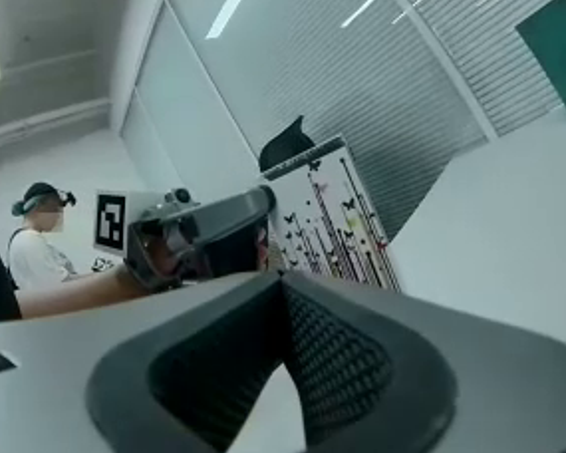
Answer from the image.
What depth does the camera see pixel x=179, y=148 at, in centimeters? 235.3 cm from the camera.
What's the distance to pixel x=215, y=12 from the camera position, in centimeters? That's 131.3 cm.
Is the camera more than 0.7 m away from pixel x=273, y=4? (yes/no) yes
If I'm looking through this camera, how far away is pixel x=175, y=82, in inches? About 75.6 in from the camera.
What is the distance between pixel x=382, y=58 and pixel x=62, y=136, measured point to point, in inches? They're about 153.7 in apart.
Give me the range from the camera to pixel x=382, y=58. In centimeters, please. Estimated at 90.3 cm.
